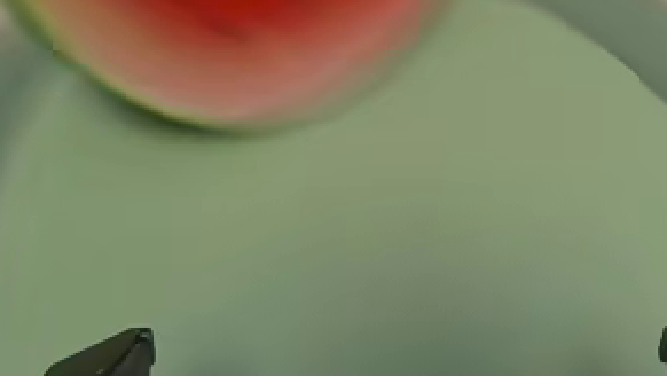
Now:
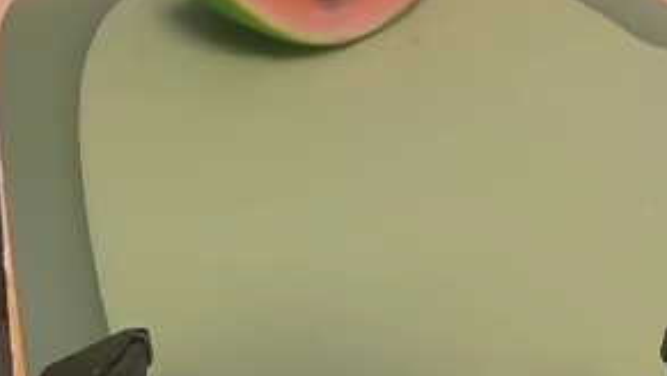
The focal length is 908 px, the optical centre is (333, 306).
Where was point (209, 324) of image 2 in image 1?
out of view
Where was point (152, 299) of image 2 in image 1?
out of view
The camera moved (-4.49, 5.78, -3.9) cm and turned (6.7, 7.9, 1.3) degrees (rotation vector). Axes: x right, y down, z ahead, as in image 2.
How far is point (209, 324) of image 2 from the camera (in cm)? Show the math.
In image 1: out of view, so can't triangulate
Depth ≈ 19.0 cm
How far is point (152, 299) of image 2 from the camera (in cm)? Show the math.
In image 1: out of view, so can't triangulate
Depth ≈ 19.4 cm
